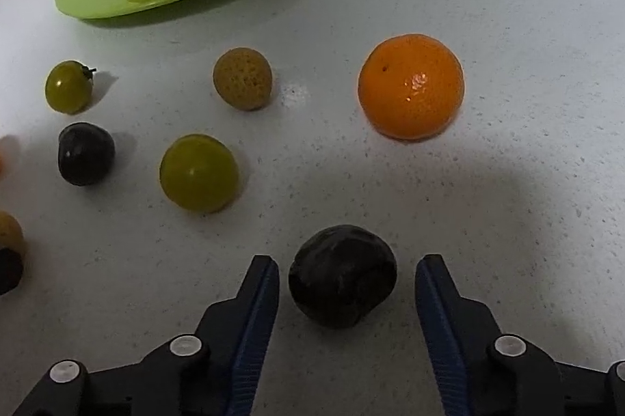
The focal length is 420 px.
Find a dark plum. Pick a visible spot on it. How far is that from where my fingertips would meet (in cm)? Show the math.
Where the fingertips would meet: pixel (350, 268), depth ~ 12.9 cm
Dark plum: pixel (342, 274), depth ~ 10.6 cm
Forward = object depth - fingertip depth = 10.6 - 12.9 = -2.3 cm
Right of the fingertips ~ -0.2 cm
Down from the fingertips ~ -0.5 cm
Straight-line distance = sqrt(forward**2 + right**2 + down**2) = sqrt((-2.3)**2 + (-0.2)**2 + (-0.5)**2) = 2.4 cm
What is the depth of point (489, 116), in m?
0.173
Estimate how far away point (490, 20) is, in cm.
21.9
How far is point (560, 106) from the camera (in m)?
0.175
